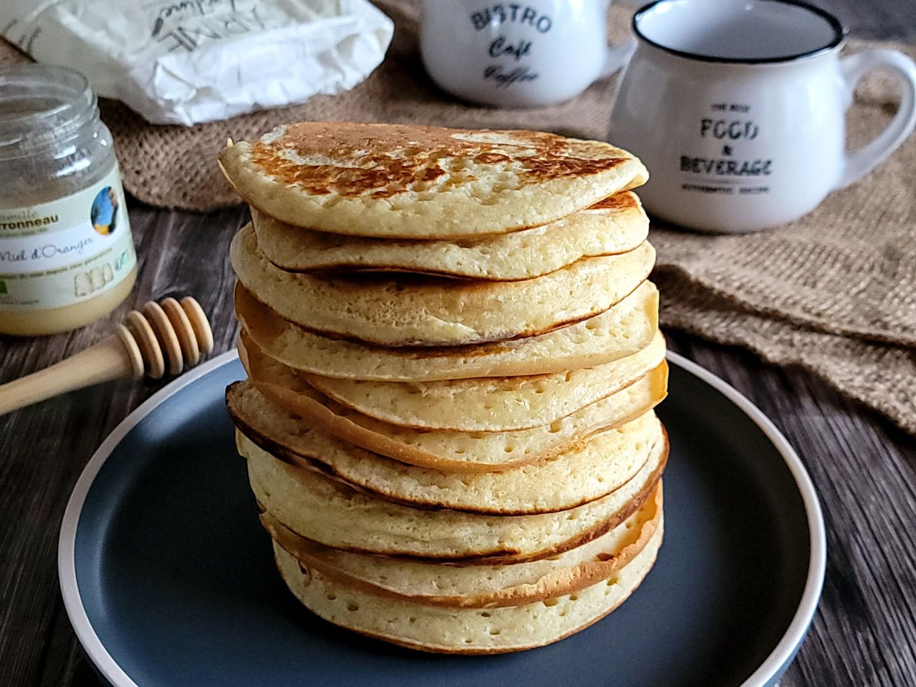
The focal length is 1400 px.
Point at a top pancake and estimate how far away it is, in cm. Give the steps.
Position in the image: (421, 177)
Edge pixels: (227, 177), (645, 181)
Apparent size = √((645 - 227)² + (181 - 177)²) = 418 px
Real size ≈ 11.1 cm
Depth = focal length × real size / apparent size = 1400 × 11.1 / 418 = 37.2 cm
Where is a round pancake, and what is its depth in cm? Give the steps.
Position in the image: (453, 488)
Edge pixels: (237, 426), (626, 481)
Apparent size = √((626 - 237)² + (481 - 426)²) = 393 px
Real size ≈ 10.7 cm
Depth = focal length × real size / apparent size = 1400 × 10.7 / 393 = 38.1 cm
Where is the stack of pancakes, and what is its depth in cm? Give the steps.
Position in the image: (451, 379)
Edge pixels: (392, 126), (509, 650)
Apparent size = √((509 - 392)² + (650 - 126)²) = 537 px
Real size ≈ 14.5 cm
Depth = focal length × real size / apparent size = 1400 × 14.5 / 537 = 37.8 cm
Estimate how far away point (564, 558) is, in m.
0.40
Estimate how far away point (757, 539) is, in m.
0.43
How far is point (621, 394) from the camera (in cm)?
39.1
